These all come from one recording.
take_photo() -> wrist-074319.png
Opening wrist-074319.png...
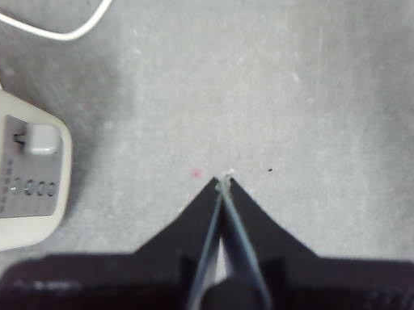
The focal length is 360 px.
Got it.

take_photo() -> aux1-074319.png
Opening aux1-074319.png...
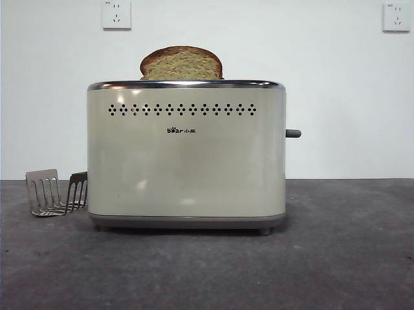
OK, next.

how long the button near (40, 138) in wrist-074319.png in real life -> 1.5 inches
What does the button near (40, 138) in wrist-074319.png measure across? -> 1.0 inches
